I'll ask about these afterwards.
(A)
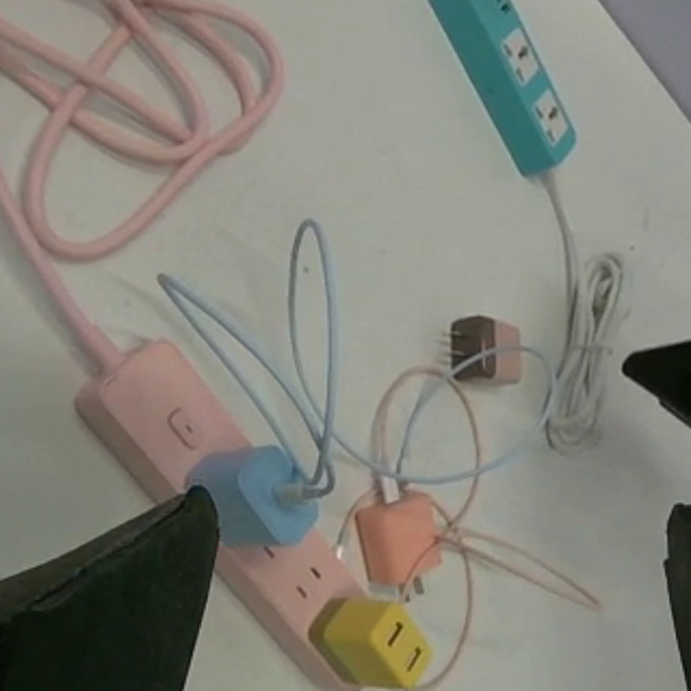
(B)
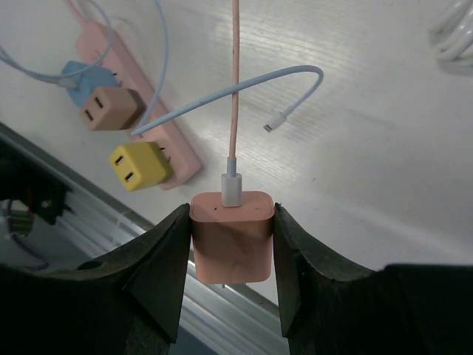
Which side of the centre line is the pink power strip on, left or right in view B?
left
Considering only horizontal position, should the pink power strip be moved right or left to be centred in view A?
right
